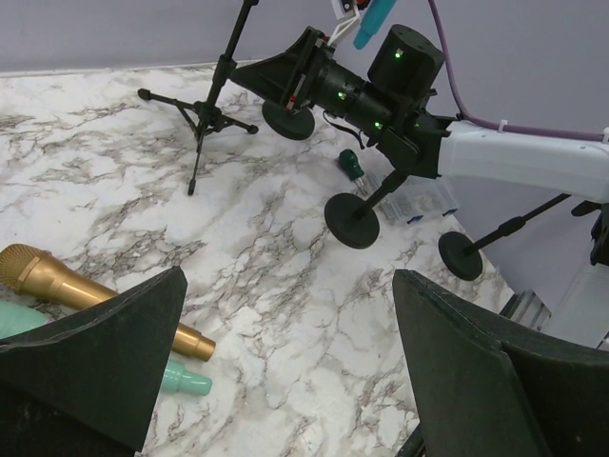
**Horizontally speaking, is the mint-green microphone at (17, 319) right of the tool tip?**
Nope

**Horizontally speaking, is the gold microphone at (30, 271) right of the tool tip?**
Nope

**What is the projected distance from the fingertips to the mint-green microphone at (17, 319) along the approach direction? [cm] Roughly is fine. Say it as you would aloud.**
Seven centimetres

